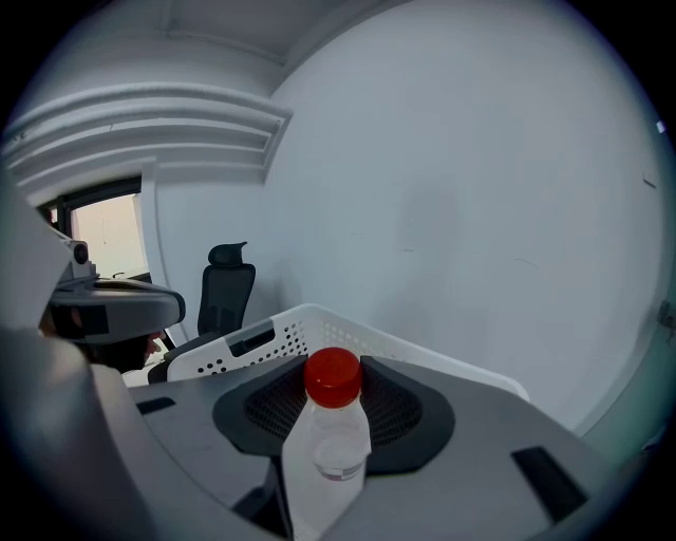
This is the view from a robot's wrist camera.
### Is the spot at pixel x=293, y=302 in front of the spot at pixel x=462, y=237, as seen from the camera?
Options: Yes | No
No

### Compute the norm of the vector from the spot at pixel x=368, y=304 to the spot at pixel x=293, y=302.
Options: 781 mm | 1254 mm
781 mm

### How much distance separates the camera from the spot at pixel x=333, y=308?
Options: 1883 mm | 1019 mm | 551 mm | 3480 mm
1019 mm

